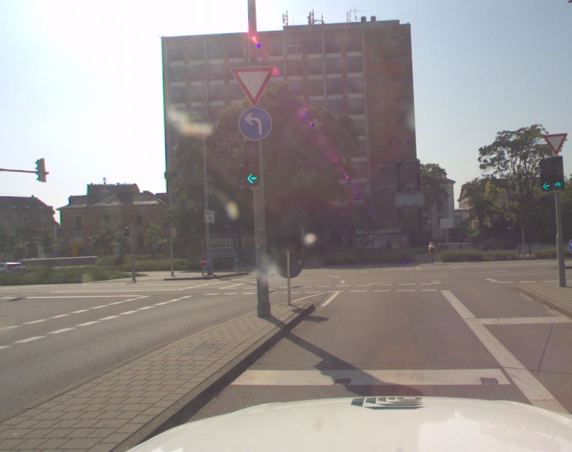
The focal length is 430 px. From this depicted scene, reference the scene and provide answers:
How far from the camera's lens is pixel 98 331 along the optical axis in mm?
9125

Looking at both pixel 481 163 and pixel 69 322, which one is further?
pixel 481 163

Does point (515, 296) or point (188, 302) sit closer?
point (515, 296)

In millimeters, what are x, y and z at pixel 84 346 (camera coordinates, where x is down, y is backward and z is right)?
(1875, -7691, -3037)

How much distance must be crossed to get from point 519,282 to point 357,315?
639 cm

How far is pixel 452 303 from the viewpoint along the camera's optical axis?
8763 millimetres

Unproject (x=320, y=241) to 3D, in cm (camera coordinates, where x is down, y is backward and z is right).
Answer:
(188, -5465, 471)

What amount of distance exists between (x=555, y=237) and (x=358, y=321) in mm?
45178

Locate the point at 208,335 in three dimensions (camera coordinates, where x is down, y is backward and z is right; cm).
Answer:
(160, -682, -107)

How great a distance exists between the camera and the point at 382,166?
73785 millimetres

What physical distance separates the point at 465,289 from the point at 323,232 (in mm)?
43038

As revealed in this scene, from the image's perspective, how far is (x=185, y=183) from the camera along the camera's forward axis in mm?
48831

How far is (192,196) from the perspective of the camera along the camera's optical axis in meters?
50.8

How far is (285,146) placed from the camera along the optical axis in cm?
4945

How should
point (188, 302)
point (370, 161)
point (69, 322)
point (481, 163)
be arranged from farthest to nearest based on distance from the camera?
point (370, 161), point (481, 163), point (188, 302), point (69, 322)

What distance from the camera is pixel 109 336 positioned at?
8293 millimetres

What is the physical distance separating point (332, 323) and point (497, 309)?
335 centimetres

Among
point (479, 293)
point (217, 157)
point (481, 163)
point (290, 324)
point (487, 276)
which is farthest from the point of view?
point (481, 163)

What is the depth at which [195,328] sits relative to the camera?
8187 mm

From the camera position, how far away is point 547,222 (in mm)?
44321

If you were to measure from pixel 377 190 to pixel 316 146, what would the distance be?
28.0 meters

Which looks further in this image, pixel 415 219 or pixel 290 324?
pixel 415 219

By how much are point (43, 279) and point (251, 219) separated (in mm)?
20453
